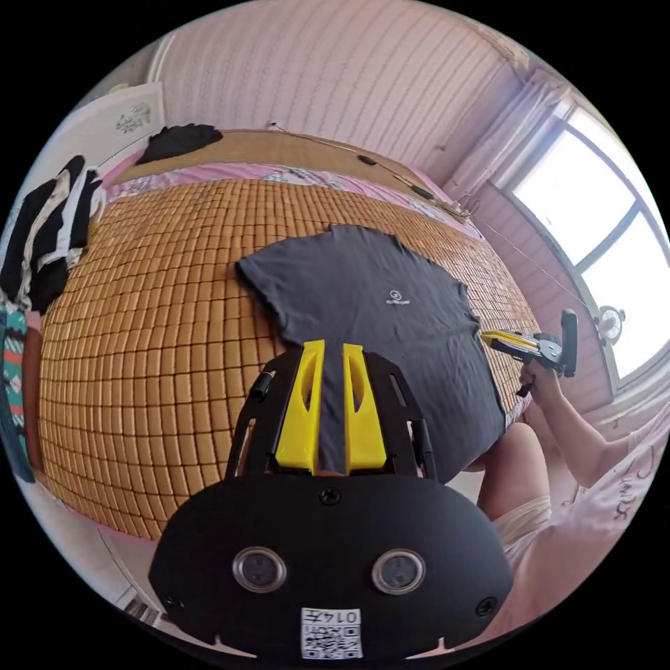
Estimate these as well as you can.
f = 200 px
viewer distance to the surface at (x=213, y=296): 283 mm
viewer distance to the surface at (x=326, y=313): 339 mm
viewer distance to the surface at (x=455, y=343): 421 mm
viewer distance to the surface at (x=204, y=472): 179 mm
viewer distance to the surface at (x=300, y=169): 604 mm
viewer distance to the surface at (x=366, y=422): 73 mm
